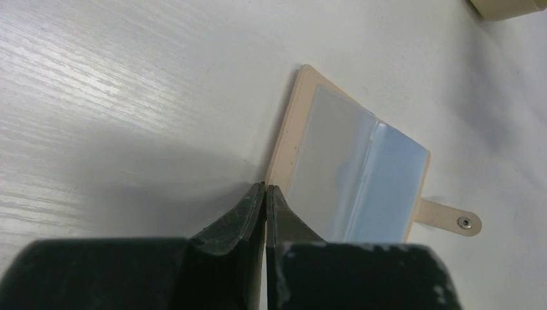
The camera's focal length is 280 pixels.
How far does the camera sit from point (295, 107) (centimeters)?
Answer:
16.5 cm or so.
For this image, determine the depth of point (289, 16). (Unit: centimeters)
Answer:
It's roughly 16.4 cm from the lens.
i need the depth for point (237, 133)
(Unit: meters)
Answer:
Depth: 0.153 m.
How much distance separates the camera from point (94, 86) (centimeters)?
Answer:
I'd say 11.6 cm.
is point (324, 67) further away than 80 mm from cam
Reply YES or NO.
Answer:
YES
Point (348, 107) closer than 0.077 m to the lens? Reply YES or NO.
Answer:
NO
